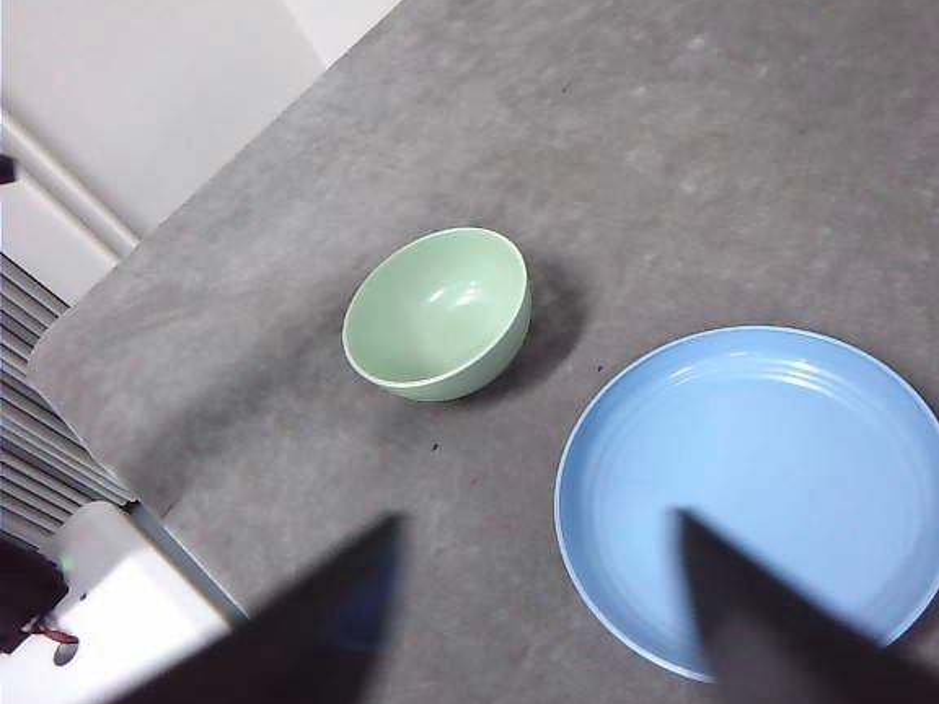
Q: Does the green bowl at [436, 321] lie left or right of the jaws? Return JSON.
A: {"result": "left"}
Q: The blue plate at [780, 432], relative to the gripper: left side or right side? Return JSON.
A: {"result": "right"}
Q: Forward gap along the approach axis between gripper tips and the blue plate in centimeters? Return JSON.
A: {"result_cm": 26.3}
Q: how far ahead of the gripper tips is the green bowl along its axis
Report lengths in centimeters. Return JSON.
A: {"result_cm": 42.6}
